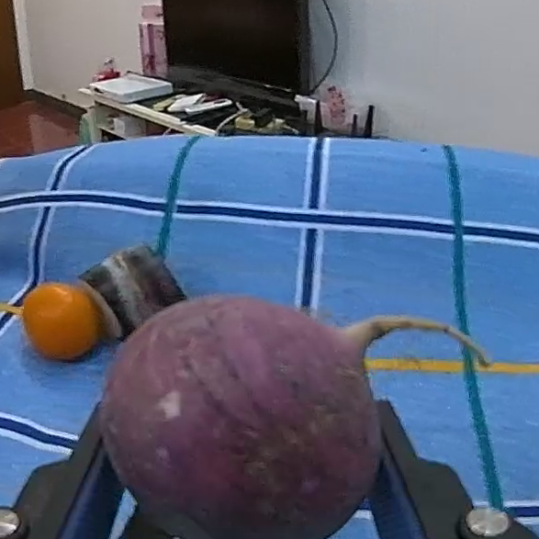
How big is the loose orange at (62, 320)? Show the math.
Actual size ~ 3.8 cm
Edge pixels: (50, 282), (76, 361)
Size in pixels = sqrt((76 - 50)**2 + (361 - 282)**2) = 83 px
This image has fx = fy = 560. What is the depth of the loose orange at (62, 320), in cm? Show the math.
Distance from the camera = focal length * actual size / size in pixels = 560 * 3.8 / 83 = 25.6 cm
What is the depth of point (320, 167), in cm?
31.0
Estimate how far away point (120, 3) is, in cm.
259.4
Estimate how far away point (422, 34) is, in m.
1.397
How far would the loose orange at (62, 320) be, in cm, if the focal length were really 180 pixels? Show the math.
Distance from the camera = focal length * actual size / size in pixels = 180 * 3.8 / 83 = 8.2 cm
